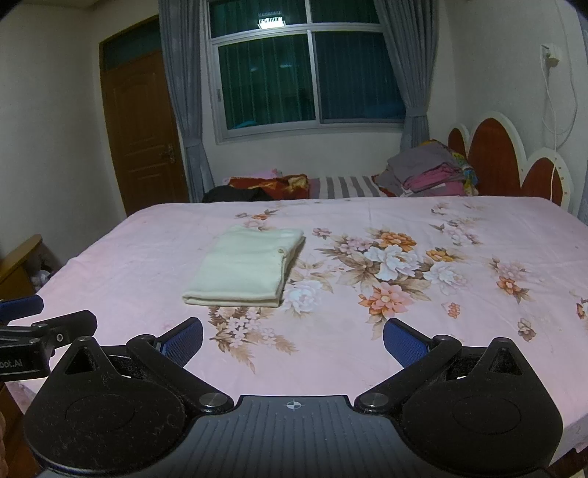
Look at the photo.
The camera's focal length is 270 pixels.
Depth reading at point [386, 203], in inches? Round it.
roughly 34 inches
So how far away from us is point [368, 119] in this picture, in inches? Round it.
roughly 82 inches
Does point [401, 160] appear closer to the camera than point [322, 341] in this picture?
no
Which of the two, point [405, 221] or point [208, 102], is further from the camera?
point [208, 102]
